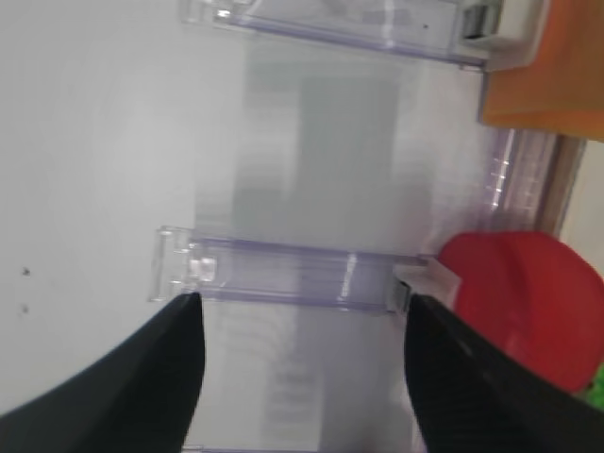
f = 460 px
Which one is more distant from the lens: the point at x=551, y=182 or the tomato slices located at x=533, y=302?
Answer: The point at x=551, y=182 is further.
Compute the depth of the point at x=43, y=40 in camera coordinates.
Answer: It's about 0.214 m away.
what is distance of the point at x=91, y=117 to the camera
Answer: It's roughly 0.223 m from the lens.
